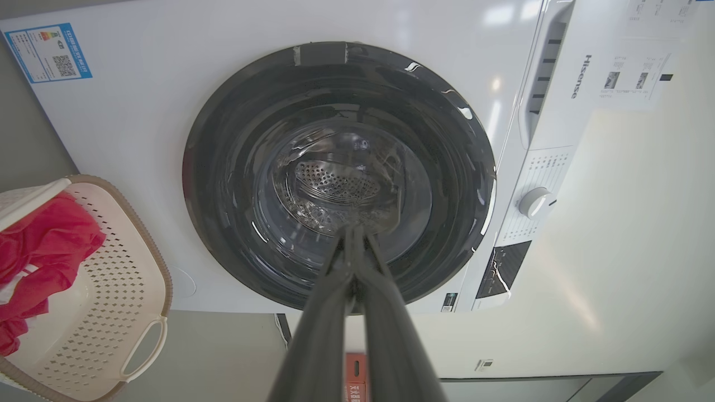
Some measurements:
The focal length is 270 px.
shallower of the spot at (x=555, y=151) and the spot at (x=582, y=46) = the spot at (x=582, y=46)
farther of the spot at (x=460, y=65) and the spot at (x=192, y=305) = the spot at (x=192, y=305)
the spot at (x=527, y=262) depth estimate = 64 cm
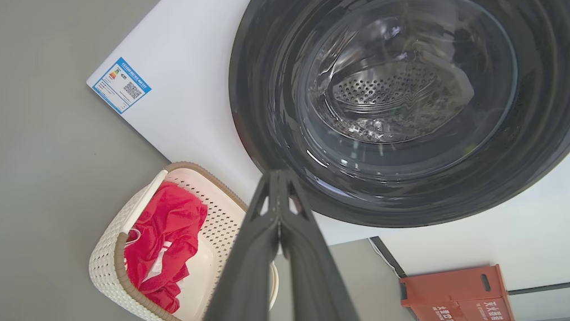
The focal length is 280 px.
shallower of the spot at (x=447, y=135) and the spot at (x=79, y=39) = the spot at (x=447, y=135)
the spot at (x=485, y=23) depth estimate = 31 cm
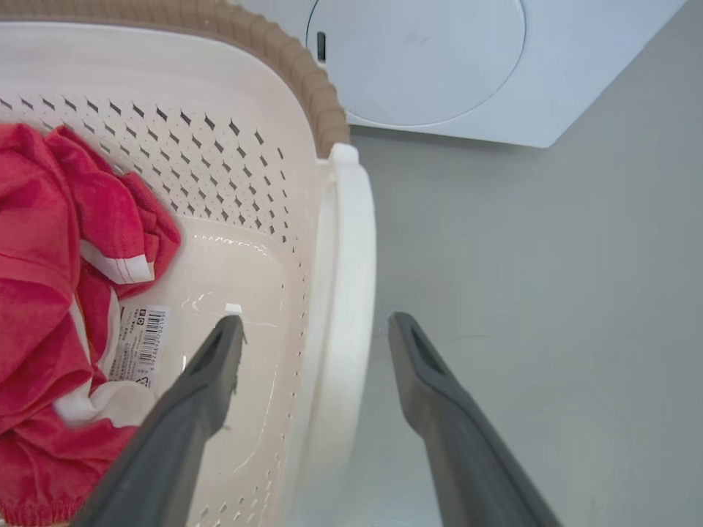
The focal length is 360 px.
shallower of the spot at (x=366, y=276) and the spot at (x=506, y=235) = the spot at (x=366, y=276)
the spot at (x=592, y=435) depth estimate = 23 cm
